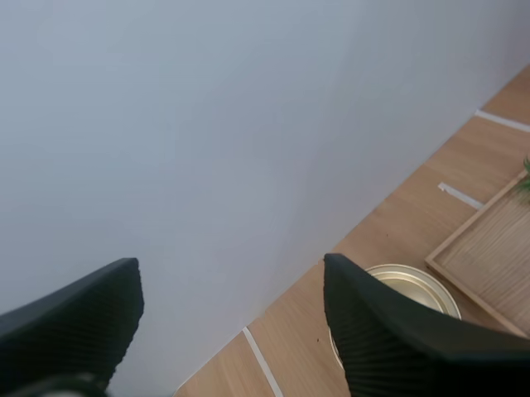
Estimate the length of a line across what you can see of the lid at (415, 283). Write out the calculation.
Physical span ≈ 11.0 cm
Opposite edges: (378, 265), (456, 304)
Span in pixels = √((456 − 378)² + (304 − 265)²) = 87 px
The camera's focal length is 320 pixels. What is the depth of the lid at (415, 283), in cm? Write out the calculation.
Distance = focal length × physical span / span in pixels = 320 × 11.0 / 87 = 40.5 cm
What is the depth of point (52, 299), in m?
0.08
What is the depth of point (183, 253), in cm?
45.6
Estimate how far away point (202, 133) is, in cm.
38.2
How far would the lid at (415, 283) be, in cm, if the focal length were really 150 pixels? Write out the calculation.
Distance = focal length × physical span / span in pixels = 150 × 11.0 / 87 = 19.0 cm
